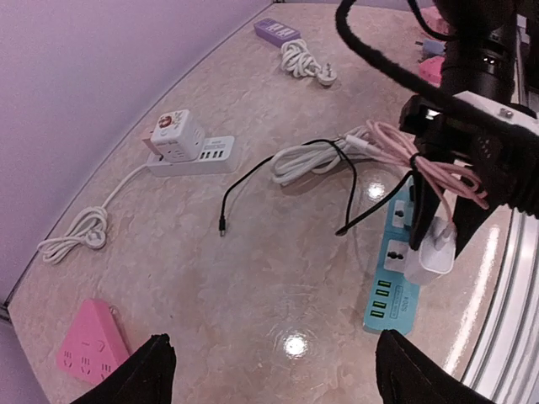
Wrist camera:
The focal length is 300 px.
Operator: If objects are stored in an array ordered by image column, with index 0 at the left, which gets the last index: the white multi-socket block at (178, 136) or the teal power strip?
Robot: the teal power strip
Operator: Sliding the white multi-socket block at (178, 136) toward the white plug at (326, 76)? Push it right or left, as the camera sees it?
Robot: right
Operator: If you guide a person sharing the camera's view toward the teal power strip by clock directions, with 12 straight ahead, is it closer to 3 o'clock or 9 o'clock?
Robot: 3 o'clock
